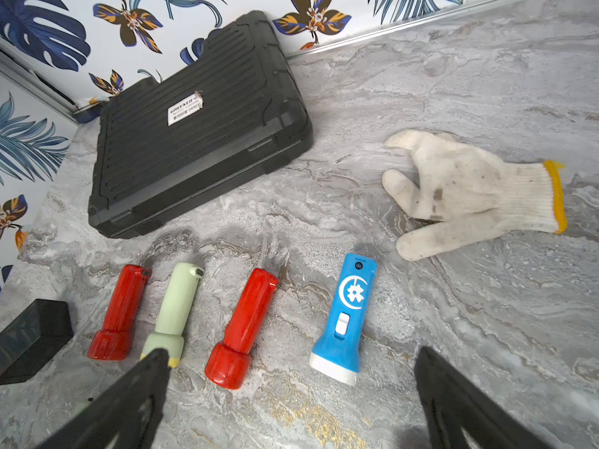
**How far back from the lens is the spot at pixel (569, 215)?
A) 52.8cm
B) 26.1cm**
B

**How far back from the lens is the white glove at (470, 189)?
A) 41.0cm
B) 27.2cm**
B

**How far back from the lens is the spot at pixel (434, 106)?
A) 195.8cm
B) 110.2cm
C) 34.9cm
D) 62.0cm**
C

